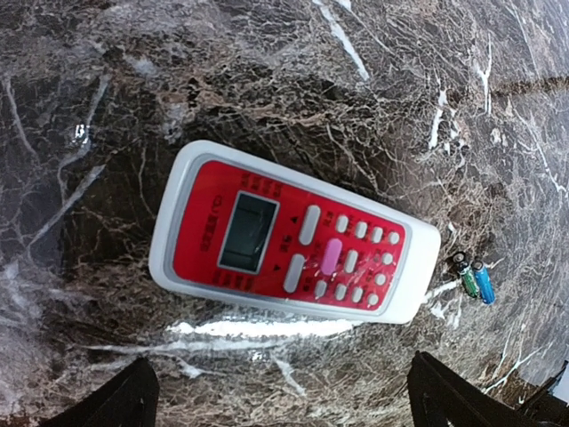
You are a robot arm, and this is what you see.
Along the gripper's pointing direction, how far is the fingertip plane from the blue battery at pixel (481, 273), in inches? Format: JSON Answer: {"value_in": 3.2}
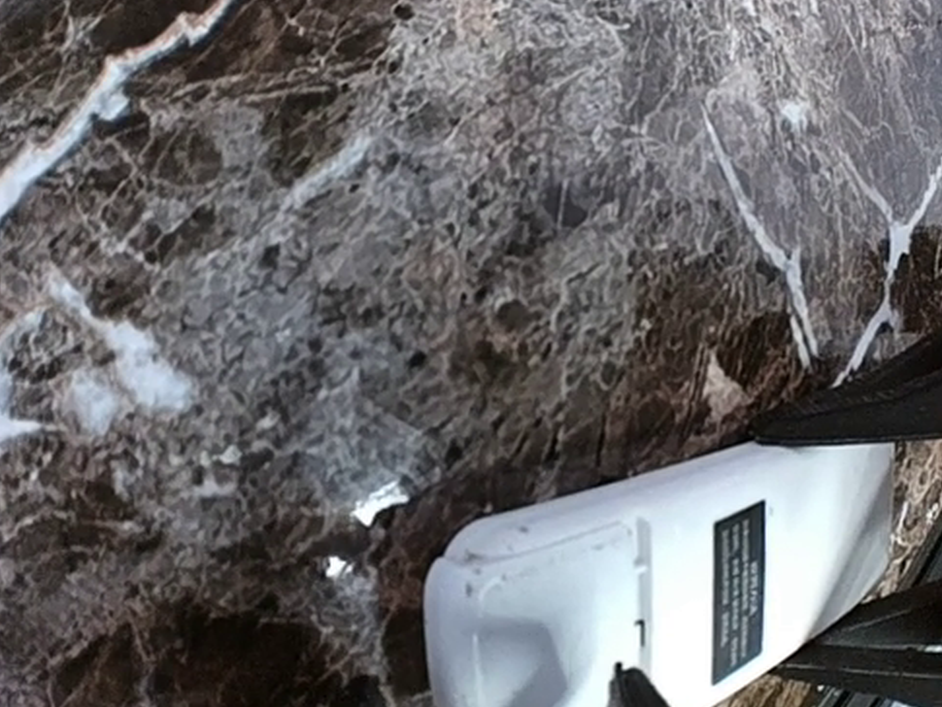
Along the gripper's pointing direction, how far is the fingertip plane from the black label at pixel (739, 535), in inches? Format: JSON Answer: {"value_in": 1.3}
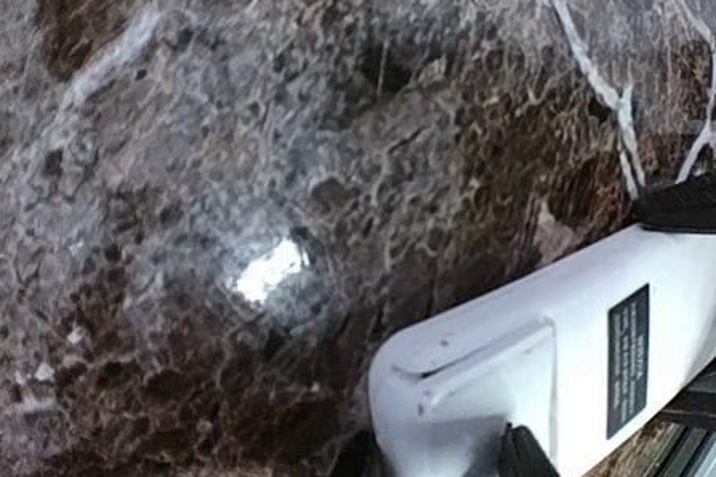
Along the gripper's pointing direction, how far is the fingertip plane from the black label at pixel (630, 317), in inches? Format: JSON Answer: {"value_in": 1.1}
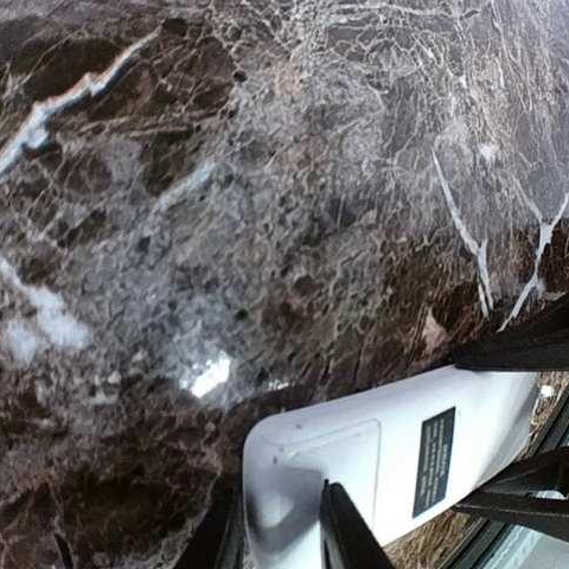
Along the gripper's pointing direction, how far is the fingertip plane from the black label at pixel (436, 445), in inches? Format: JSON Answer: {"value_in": 0.8}
